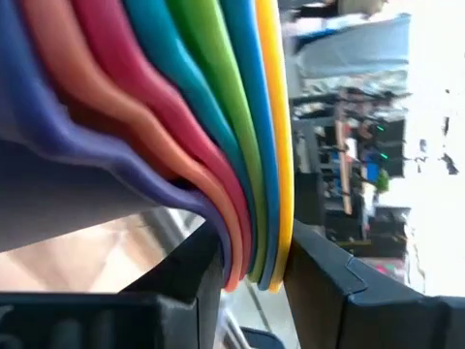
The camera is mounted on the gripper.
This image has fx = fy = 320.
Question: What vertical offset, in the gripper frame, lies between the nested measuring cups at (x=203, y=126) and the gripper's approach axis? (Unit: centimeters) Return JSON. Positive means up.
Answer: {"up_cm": 4.3}

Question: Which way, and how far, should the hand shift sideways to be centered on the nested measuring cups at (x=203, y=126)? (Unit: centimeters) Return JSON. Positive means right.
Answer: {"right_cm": -1.5}

